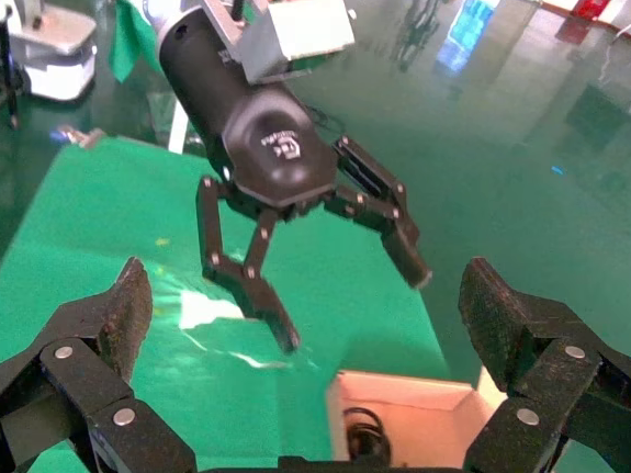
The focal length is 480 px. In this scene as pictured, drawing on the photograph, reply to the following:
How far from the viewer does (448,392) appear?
1.946 feet

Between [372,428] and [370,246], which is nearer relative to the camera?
[372,428]

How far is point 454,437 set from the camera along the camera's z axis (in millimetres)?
597

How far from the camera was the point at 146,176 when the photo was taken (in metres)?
0.769

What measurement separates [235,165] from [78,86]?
2100 mm

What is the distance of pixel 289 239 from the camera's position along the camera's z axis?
0.770 metres

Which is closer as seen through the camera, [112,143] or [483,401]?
[483,401]

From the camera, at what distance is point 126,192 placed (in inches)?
28.55

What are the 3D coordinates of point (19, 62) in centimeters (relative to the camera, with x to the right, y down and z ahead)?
(-122.3, -72.3, 186.6)

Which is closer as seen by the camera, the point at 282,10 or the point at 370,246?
the point at 282,10

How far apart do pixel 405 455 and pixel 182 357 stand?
27.9 centimetres

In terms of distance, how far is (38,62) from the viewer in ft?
6.191

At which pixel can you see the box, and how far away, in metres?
[435,407], 0.611 metres

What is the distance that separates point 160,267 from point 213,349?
14.5 centimetres

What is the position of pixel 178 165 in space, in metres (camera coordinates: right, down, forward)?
(-0.242, -0.125, 0.823)

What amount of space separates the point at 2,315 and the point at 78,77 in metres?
1.813

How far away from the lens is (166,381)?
0.519m

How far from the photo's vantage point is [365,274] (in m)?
0.771
